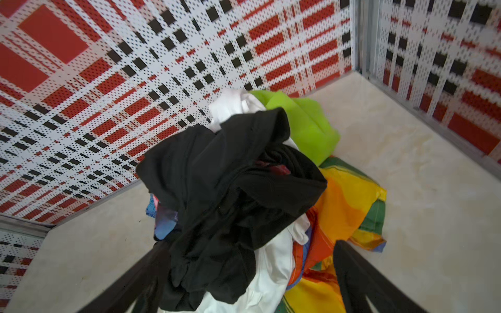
gripper lateral delta to the cloth at (235, 203) - 1.6 cm to the left.
the cloth at (235, 203) ahead of fingertips along the tool axis - 7.4 cm.
the lime-green fabric at (315, 137) left/right of gripper - Right.
